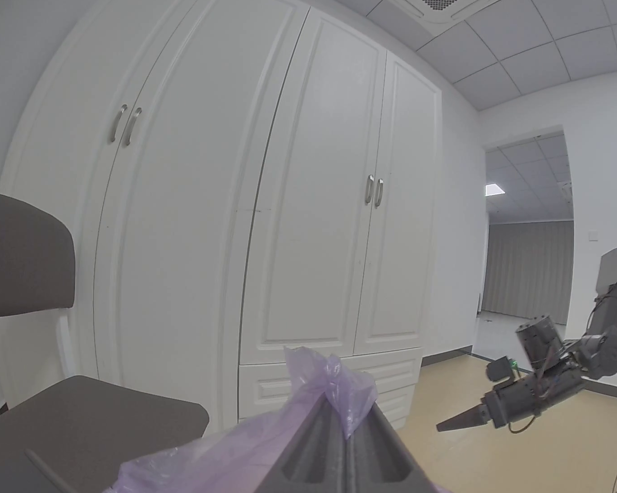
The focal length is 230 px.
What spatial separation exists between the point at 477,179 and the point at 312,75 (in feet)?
7.55

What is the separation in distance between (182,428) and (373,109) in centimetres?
110.9

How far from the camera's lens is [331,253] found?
74.9cm

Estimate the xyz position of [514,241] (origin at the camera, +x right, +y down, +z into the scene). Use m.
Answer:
(5.109, -0.261, 4.487)

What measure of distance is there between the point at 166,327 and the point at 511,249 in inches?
261.36

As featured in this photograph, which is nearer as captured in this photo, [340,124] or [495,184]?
[340,124]

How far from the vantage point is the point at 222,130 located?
620 millimetres

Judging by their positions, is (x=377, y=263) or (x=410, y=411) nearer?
(x=377, y=263)

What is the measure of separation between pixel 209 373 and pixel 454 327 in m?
2.18

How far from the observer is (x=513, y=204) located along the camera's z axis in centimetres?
417.5

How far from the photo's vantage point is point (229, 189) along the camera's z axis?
628 mm

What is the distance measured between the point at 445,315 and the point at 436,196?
1.40 m

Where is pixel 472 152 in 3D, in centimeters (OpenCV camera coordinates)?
(175.3, -108.8, 211.1)

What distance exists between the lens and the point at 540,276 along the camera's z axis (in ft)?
12.98

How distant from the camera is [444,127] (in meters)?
1.89

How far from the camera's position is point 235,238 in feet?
2.07

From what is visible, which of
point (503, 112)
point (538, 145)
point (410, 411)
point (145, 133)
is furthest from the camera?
point (538, 145)

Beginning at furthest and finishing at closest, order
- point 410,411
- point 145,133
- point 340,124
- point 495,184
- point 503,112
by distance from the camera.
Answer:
point 495,184 > point 503,112 > point 410,411 > point 340,124 > point 145,133

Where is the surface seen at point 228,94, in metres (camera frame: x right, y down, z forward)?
(-0.246, -0.450, 0.625)

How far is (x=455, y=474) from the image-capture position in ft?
1.72

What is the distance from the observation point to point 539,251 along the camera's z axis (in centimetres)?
404.2

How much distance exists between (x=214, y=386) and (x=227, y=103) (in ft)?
2.66

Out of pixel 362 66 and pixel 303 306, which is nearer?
pixel 303 306
